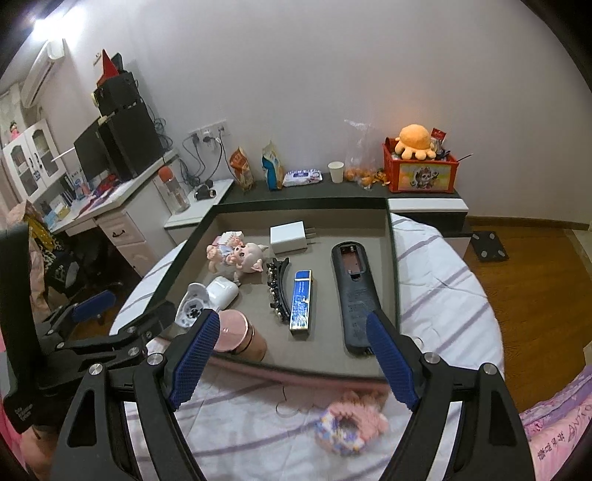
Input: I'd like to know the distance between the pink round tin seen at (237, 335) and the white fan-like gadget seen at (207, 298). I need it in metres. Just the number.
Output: 0.075
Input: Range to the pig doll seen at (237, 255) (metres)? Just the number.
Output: 0.291
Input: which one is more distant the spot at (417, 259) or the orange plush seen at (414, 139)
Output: orange plush seen at (414, 139)
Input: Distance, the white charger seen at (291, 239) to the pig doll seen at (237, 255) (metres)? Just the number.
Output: 0.077
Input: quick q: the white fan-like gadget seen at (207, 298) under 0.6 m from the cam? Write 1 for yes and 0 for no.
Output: 1
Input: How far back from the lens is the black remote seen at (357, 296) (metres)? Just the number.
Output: 0.239
